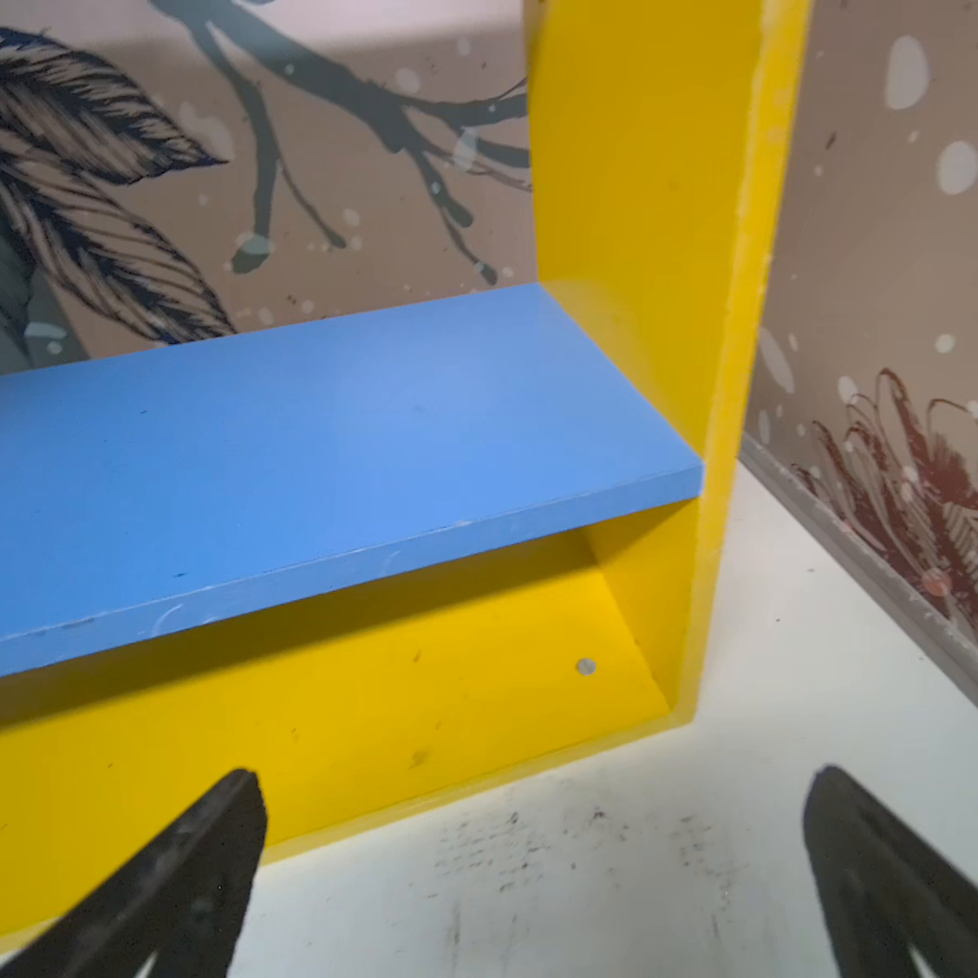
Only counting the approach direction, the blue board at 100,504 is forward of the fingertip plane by 10.6 centimeters.
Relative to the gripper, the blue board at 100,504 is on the left.
